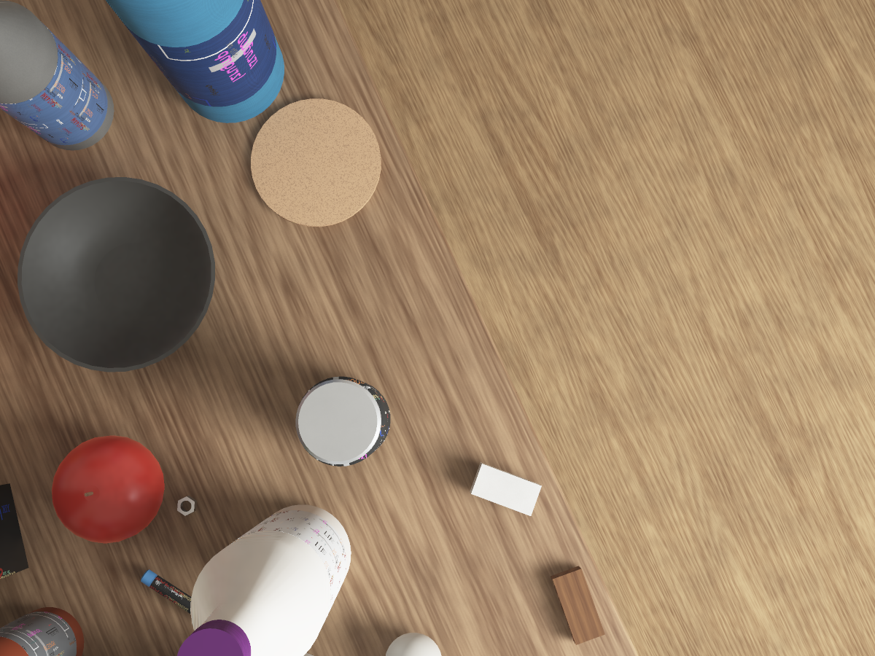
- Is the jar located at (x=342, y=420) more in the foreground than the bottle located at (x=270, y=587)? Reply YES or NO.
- NO
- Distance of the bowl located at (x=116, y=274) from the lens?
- Around 0.719 m.
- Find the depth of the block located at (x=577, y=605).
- It's about 0.693 m away.
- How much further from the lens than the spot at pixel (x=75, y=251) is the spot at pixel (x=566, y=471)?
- Approximately 0.703 m.
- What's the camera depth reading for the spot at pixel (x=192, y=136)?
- It's roughly 0.733 m from the lens.
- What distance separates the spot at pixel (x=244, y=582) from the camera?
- Estimated at 0.483 m.
